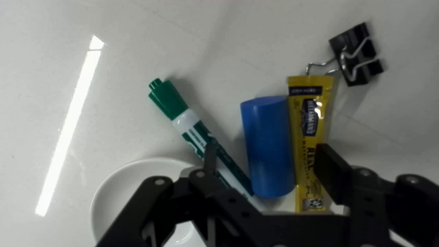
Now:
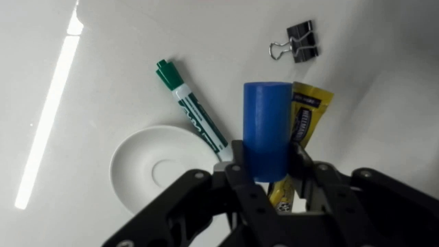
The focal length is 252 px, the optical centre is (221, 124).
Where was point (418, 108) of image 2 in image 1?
out of view
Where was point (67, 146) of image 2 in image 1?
[41, 179]
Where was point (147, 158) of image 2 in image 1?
hidden
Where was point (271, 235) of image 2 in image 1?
on the gripper
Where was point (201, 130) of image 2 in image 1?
hidden
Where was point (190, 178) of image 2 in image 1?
on the gripper
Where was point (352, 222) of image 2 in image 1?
on the gripper
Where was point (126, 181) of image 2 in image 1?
hidden
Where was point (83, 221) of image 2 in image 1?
out of view
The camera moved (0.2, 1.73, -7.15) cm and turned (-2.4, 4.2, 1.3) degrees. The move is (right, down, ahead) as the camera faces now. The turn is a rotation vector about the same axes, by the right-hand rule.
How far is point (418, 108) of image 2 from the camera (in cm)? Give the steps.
In image 1: out of view, so can't triangulate
Depth by eye: about 23.9 cm
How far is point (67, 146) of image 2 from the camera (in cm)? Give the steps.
In image 1: (41, 179)
Lens distortion: small
Corrected for the turn = (41, 179) rotated by (2.4, -4.2, -1.3) degrees = (15, 175)
Parallax in x = 15 - 67 = -52 px
Pixels from centre = 15 - 221 = -206 px
Depth = (focal length * move right - pixels from centre * move ahead) / parallax = (252 * 0.2 - (-206) * (-7.15)) / (-52) = (50.4 - 1472.9) / (-52) = -1422.5 / (-52) = 27.4 cm
